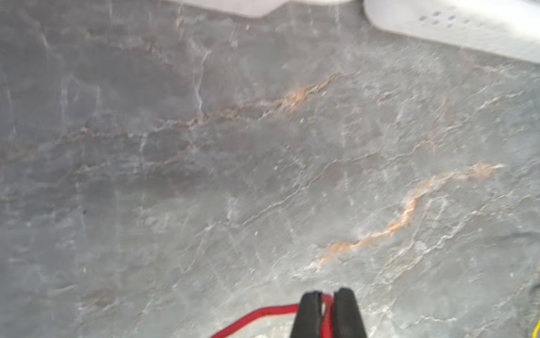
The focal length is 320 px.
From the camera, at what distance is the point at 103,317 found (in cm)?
19.7

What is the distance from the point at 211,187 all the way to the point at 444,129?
0.18 m

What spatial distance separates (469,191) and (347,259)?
11.4 centimetres

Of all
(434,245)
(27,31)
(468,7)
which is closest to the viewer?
(468,7)

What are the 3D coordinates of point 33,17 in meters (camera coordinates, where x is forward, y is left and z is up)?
(0.193, 0.129, 0.080)

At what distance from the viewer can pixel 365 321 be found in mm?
222

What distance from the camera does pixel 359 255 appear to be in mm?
222

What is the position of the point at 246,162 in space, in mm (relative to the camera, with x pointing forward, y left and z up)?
(211, 13, 5)

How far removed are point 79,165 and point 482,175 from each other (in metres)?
0.28

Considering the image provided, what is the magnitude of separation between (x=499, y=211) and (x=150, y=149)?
26.3 cm

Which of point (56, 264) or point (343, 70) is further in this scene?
point (343, 70)

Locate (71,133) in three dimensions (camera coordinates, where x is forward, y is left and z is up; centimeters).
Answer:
(19.6, 10.6, 2.0)

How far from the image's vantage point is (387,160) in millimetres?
228

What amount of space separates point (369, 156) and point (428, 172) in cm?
5.1

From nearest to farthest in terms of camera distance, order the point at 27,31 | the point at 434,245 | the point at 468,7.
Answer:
the point at 468,7
the point at 27,31
the point at 434,245

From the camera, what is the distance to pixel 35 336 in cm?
19.2

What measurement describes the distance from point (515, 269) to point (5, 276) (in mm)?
333

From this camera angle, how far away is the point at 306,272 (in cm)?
21.6

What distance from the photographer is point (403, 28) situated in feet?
0.68

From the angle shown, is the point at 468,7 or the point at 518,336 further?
the point at 518,336

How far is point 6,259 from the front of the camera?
190 millimetres

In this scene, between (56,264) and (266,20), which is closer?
(56,264)

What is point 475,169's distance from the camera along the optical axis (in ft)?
0.79
